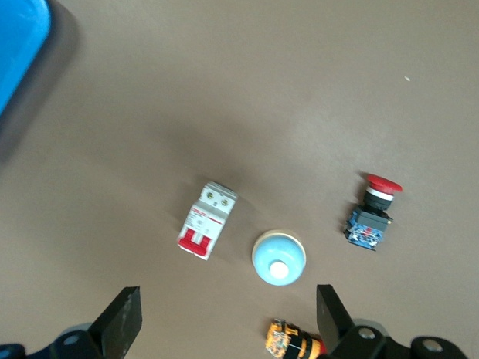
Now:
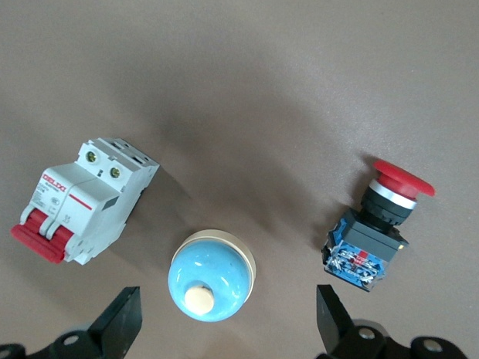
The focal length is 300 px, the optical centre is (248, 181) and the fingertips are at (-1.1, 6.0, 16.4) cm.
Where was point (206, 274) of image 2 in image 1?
[280, 255]
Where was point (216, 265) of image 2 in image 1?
[285, 249]
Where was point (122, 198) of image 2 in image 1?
[227, 216]
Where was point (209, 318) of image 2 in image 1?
[285, 282]
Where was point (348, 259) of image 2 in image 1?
[361, 233]
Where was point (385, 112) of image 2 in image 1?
[369, 146]
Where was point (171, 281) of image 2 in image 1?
[256, 263]
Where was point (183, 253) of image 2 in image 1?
[262, 245]
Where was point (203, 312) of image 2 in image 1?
[282, 277]
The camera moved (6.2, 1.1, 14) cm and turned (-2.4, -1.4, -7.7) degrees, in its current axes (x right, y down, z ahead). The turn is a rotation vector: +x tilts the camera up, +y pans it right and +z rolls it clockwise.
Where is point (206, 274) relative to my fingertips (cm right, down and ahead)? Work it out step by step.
Same point in image 1: (280, 255)
Lens distortion: small
With the camera's turn undone = (280, 255) rotated by (2.4, 1.4, 7.7) degrees = (278, 246)
Parallax in x = 278 − 206 = 72 px
Pixels from centre = 278 − 248 = 30 px
Depth = (focal length × move right − pixels from centre × move ahead) ÷ parallax = (300 × 6.2 − 30 × 14) ÷ 72 = (1860 − 420) ÷ 72 = 1440 ÷ 72 = 20.0 cm
Right of the camera = (x − centre x) × depth ÷ focal length = (206 − 248) × 20.0 ÷ 300 = -2.8 cm
Down from the camera = (y − centre y) × depth ÷ focal length = (274 − 181) × 20.0 ÷ 300 = 6.2 cm
Offset = (right, down, depth) − fingertips = (-2.8, 6.2, 20.0) − (-1.1, 6.0, 16.4) = (-1.7, 0.2, 3.6) cm
Would the fingertips close on that exact spot? no
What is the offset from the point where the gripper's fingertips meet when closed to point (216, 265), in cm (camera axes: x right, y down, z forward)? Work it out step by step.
Same point in image 1: (285, 249)
Lens distortion: small
With the camera's turn undone = (285, 249) rotated by (2.4, 1.4, 7.7) degrees = (284, 241)
Parallax in x = 284 − 216 = 68 px
Pixels from centre = 284 − 248 = 36 px
Depth = (focal length × move right − pixels from centre × move ahead) ÷ parallax = (300 × 6.2 − 36 × 14) ÷ 68 = (1860 − 504) ÷ 68 = 1356 ÷ 68 = 19.9 cm
Right of the camera = (x − centre x) × depth ÷ focal length = (216 − 248) × 19.9 ÷ 300 = -2.1 cm
Down from the camera = (y − centre y) × depth ÷ focal length = (265 − 181) × 19.9 ÷ 300 = 5.6 cm
Offset = (right, down, depth) − fingertips = (-2.1, 5.6, 19.9) − (-1.1, 6.0, 16.4) = (-1.0, -0.4, 3.5) cm
Would the fingertips close on that exact spot? no
